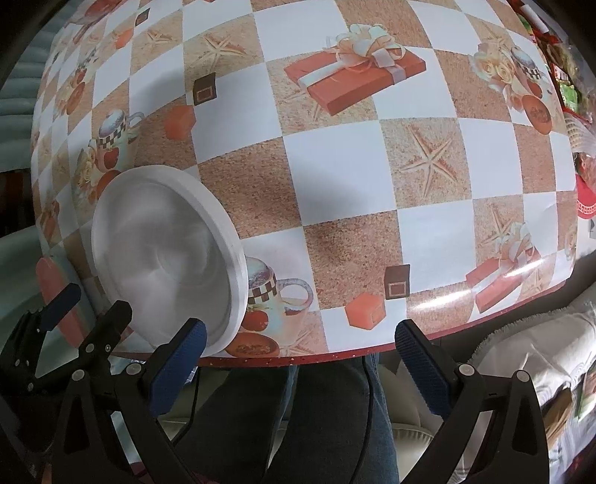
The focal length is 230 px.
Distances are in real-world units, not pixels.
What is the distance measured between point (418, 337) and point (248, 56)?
8.54 inches

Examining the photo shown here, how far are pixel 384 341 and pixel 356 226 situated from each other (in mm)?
113

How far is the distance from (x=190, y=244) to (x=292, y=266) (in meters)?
0.085

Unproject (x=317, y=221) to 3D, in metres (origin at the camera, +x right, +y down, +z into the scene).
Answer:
(0.014, -0.020, 0.167)

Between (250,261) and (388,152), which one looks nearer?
(388,152)

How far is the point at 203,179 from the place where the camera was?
166mm

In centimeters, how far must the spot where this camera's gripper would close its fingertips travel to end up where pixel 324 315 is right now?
6.9

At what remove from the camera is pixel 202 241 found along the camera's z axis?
0.169 m

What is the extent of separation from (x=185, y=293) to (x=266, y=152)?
0.137 metres

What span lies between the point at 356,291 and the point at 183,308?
0.151 meters

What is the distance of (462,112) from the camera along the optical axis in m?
0.125

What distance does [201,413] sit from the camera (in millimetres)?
297

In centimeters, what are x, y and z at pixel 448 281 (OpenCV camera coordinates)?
(13.2, 2.8, 16.8)

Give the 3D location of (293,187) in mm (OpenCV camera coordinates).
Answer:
(-3, -44, 161)

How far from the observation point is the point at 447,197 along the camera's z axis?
0.489 ft

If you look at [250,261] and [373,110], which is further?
[250,261]

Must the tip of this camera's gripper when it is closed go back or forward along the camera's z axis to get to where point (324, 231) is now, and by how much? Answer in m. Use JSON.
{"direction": "forward", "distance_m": 0.039}

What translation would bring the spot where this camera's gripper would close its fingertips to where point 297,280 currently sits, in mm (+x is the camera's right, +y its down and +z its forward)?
(-2, -11, 54)

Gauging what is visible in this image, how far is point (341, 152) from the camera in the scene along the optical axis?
150 mm

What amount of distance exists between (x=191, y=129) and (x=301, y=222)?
12.1cm

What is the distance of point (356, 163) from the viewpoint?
5.93 inches

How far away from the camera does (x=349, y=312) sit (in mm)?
187

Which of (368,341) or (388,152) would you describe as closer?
(388,152)

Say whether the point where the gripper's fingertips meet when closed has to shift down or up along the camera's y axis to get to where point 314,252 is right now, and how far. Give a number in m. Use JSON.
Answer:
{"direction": "up", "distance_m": 0.034}

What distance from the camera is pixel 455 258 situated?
161 mm
